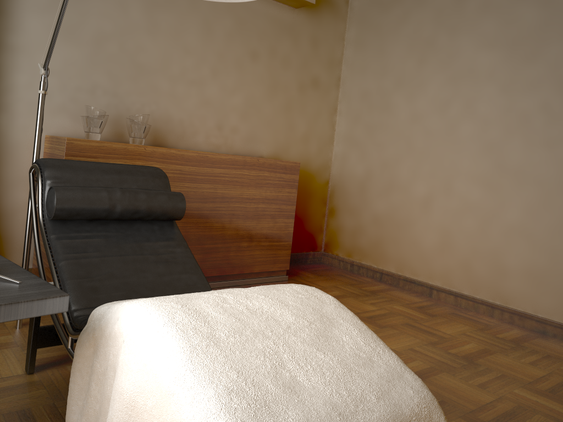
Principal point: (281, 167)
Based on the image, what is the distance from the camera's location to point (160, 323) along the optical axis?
1108 millimetres

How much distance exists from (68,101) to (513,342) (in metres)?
2.98

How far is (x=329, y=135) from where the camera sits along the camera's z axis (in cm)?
442

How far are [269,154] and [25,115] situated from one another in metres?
1.83

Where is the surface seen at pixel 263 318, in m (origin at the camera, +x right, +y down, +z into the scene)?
(-0.05, 0.38, 1.23)

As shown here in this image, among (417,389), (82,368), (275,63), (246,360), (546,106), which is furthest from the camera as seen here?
(275,63)

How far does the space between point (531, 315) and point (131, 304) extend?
273 centimetres

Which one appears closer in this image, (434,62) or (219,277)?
(219,277)

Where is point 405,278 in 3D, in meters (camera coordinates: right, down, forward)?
(0.96, 0.87, 3.78)

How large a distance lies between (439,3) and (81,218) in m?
3.08

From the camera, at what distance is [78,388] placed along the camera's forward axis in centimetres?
134

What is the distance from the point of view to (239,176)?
10.8 feet

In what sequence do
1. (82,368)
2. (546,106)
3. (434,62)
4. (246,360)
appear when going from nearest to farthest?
1. (246,360)
2. (82,368)
3. (546,106)
4. (434,62)

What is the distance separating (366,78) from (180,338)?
3508mm

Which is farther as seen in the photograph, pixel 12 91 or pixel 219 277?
pixel 219 277

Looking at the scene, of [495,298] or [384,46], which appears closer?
[495,298]

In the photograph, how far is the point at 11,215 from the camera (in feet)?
9.25

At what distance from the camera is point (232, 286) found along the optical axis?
333 centimetres

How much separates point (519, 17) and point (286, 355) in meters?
3.02

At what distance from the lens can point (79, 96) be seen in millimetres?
3006

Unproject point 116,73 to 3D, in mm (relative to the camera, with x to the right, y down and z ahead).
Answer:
(-1069, -608, 3141)

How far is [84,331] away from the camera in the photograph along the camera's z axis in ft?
4.51

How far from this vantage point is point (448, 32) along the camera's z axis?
3654mm
